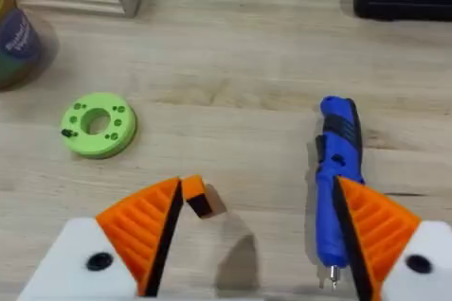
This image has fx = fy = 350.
Give me the width of the bright green disc at pixel column 100, row 145, please. Answer: 88mm.
please estimate depth for the bright green disc at pixel column 100, row 145 Answer: 423mm.
